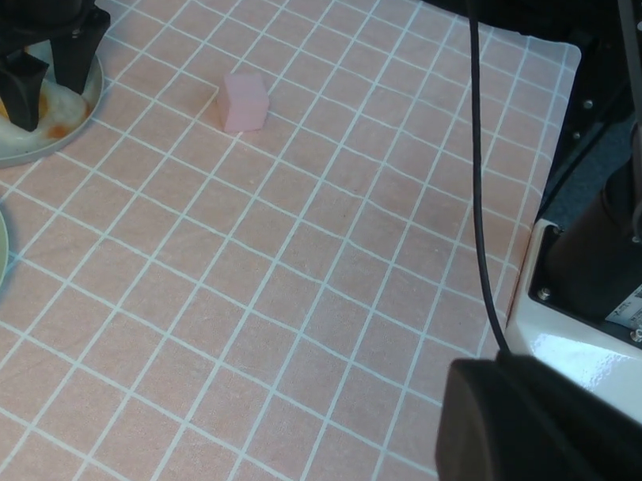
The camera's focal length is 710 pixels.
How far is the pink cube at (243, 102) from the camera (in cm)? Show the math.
Real size: about 5.1 cm
Endpoints: (239, 74), (247, 131)
Size in pixels = sqrt((247 - 239)^2 + (131 - 74)^2) = 58 px
Depth = focal length * real size / size in pixels = 710 * 5.1 / 58 = 62.4 cm
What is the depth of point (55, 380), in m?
0.467
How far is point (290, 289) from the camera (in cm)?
54.4
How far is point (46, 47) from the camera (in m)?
0.552
